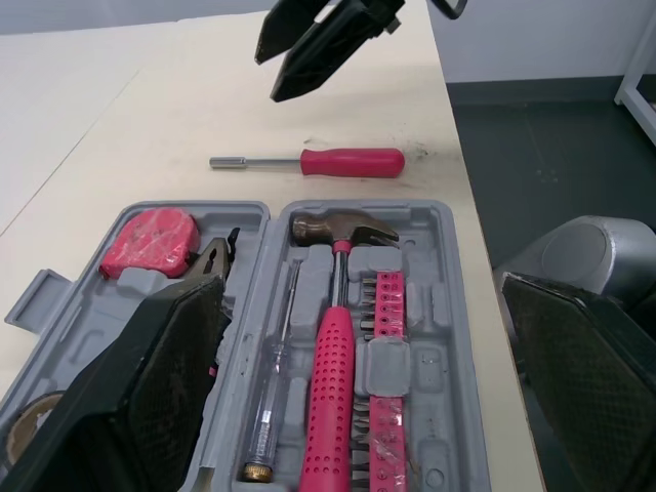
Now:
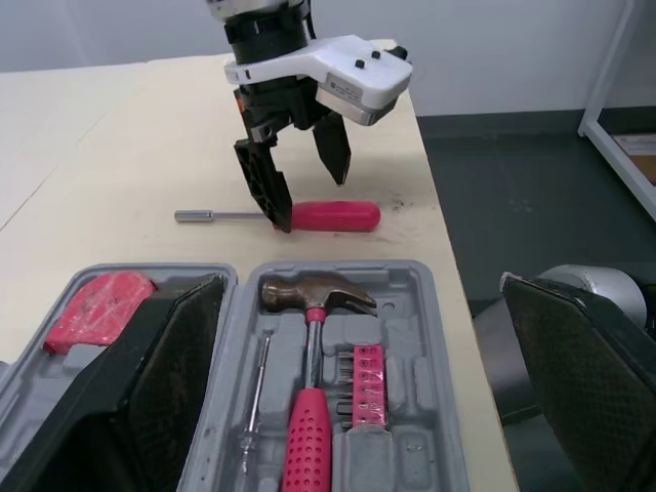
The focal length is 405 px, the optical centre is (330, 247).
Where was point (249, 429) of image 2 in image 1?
[281, 339]
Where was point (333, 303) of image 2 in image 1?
[358, 237]
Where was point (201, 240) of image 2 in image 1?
[235, 183]
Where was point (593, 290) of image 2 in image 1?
[610, 238]
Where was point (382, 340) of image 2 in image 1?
[403, 269]
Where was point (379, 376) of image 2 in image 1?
[400, 298]
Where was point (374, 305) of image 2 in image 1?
[396, 239]
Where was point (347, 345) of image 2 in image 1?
[371, 272]
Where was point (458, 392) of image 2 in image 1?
[472, 316]
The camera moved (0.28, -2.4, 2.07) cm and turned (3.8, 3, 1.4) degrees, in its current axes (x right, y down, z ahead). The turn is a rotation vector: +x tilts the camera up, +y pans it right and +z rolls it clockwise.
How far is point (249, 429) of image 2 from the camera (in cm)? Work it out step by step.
In image 1: (281, 339)
Lens distortion: small
Without the rotation = (281, 339) rotated by (-3.8, -3, -1.4) degrees = (261, 370)
Parallax in y = 370 − 429 = -59 px
Pixels from centre = 370 − 247 = 123 px
Depth = (focal length × move down − pixels from centre × move ahead) / parallax = (405 × (-2.4) − 123 × 2.07) / (-59) = (-972 − 254.61) / (-59) = -1226.61 / (-59) = 20.8 cm
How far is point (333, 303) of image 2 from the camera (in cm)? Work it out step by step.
In image 1: (358, 237)
Lens distortion: small
Without the rotation = (358, 237) rotated by (-3.8, -3, -1.4) degrees = (337, 263)
Parallax in y = 263 − 303 = -40 px
Pixels from centre = 263 − 247 = 16 px
Depth = (focal length × move down − pixels from centre × move ahead) / parallax = (405 × (-2.4) − 16 × 2.07) / (-40) = (-972 − 33.12) / (-40) = -1005.12 / (-40) = 25.1 cm
